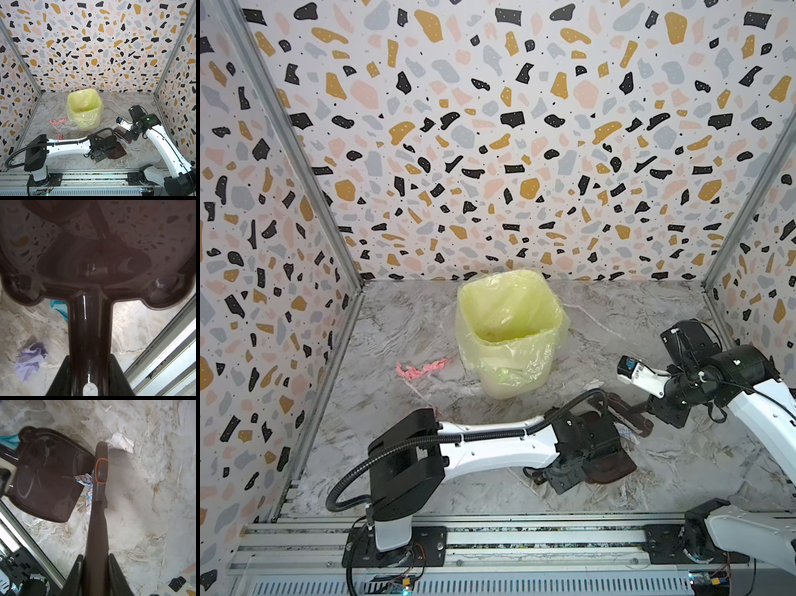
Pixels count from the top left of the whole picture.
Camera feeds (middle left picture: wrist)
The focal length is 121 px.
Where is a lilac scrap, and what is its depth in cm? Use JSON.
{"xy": [29, 360], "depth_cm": 16.1}
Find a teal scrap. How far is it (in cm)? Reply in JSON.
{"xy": [58, 307], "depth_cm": 13.6}
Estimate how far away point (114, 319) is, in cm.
14.4
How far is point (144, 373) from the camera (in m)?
0.166
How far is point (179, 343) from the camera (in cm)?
14.4
